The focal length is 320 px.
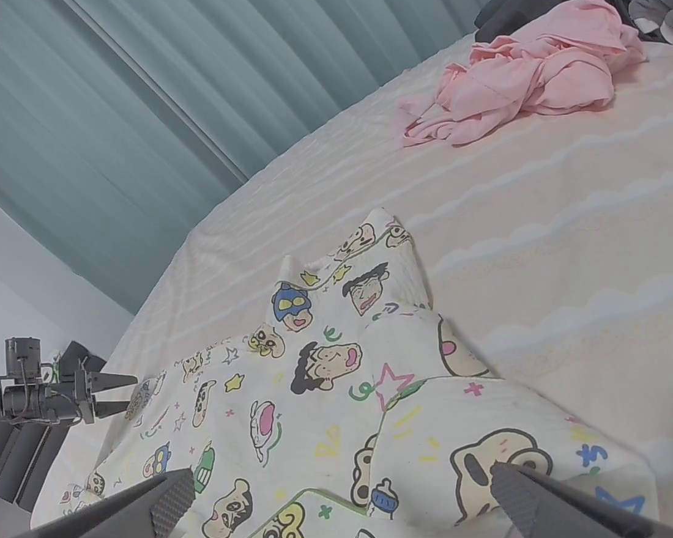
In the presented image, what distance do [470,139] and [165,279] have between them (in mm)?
1075

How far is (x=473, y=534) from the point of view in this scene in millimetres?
96

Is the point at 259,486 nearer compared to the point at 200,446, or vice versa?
the point at 259,486

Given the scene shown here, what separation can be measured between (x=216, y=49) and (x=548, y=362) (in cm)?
157.9

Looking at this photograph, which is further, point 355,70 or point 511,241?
point 355,70

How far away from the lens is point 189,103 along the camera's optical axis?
133.4 cm

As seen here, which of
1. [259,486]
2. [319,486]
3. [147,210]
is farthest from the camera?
[147,210]

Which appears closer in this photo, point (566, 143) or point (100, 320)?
point (566, 143)

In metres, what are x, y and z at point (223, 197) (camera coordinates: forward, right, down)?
(1.631, -0.597, -0.388)

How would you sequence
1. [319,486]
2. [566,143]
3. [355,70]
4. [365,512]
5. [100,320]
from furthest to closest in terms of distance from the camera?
[100,320] > [355,70] > [566,143] > [319,486] > [365,512]

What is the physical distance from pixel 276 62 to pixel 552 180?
1.364m

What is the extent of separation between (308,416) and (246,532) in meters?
0.089

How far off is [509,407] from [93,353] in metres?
2.700

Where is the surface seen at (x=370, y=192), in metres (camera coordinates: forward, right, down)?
(0.414, 0.044, -0.101)

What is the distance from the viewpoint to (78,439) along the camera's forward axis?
571 mm

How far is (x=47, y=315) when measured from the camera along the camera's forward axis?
5.813ft

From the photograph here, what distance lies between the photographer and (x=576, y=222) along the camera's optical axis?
17.7cm

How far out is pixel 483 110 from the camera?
31.6cm

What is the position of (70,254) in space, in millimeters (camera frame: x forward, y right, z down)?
(1920, -1964, -173)

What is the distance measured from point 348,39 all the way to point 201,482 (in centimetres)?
147.4

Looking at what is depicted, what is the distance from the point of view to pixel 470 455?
0.340ft

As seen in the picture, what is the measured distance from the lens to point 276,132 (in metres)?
1.422

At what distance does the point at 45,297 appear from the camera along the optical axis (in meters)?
1.799
